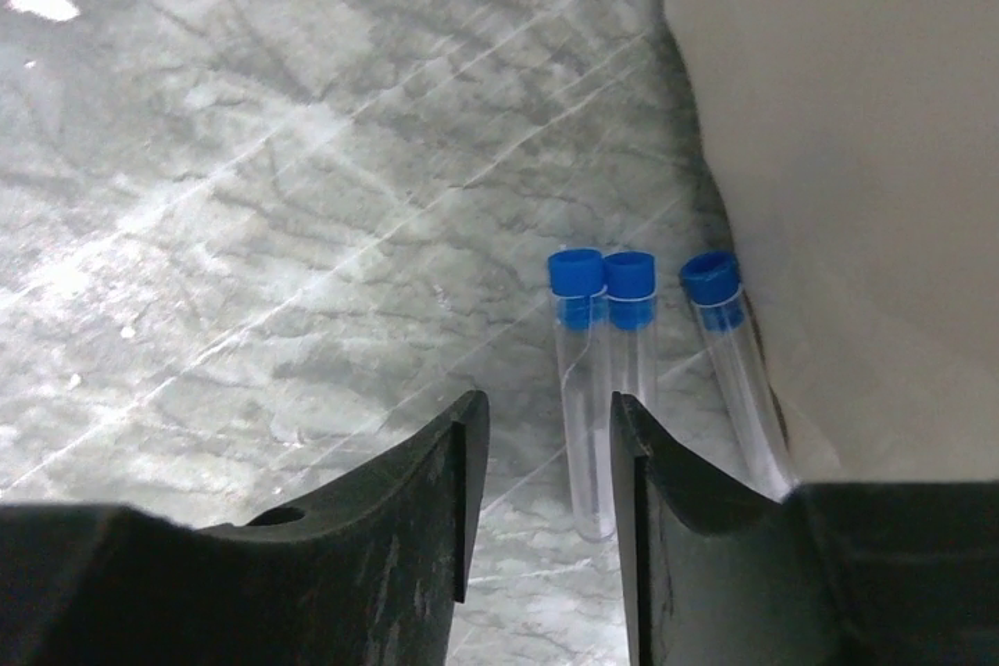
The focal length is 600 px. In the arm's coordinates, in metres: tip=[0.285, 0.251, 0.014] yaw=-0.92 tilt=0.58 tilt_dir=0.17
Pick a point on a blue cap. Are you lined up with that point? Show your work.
Blue cap: at (627, 264)
Where the gripper would land: (539, 390)
Gap right in the picture ≈ 0.020 m
Gap up in the picture ≈ 0.035 m
Picture right, in the arm's axes = (cos(yaw), sin(yaw)) = (cos(-0.92), sin(-0.92)) = (0.606, -0.796)
Picture up, in the arm's axes = (-sin(yaw), cos(yaw)) = (0.796, 0.606)
Move = gap right × picture right + gap up × picture up = 0.020 × (0.606, -0.796) + 0.035 × (0.796, 0.606) = (0.040, 0.005) m
Goal = tip + move = (0.285, 0.251) + (0.040, 0.005) = (0.325, 0.256) m
Length of the move = √(0.040² + 0.005²) = 0.040 m
Lined up (within 0.02 m)? 0.040 ≥ 0.02, so no
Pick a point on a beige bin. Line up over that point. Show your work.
Beige bin: at (926, 125)
Where the gripper would land: (539, 390)
Gap right in the picture ≈ 0.029 m
Gap up in the picture ≈ 0.069 m
Picture right, in the arm's axes = (cos(yaw), sin(yaw)) = (cos(-0.92), sin(-0.92)) = (0.606, -0.796)
Picture up, in the arm's axes = (-sin(yaw), cos(yaw)) = (0.796, 0.606)
Move = gap right × picture right + gap up × picture up = 0.029 × (0.606, -0.796) + 0.069 × (0.796, 0.606) = (0.072, 0.019) m
Goal = tip + move = (0.285, 0.251) + (0.072, 0.019) = (0.357, 0.270) m
Length of the move = √(0.072² + 0.019²) = 0.074 m
Already lined up (within 0.02 m)? 0.074 ≥ 0.02, so no
